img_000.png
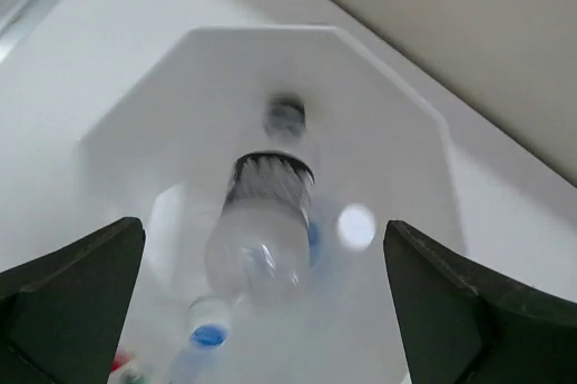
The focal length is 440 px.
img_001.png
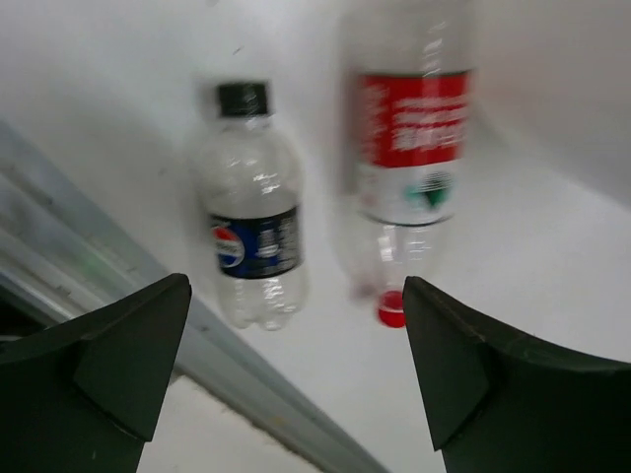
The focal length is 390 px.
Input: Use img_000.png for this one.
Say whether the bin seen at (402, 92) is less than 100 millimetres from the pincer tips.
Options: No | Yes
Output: No
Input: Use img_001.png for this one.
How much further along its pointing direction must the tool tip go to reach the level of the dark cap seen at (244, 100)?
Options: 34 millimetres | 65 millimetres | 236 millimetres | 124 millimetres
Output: 124 millimetres
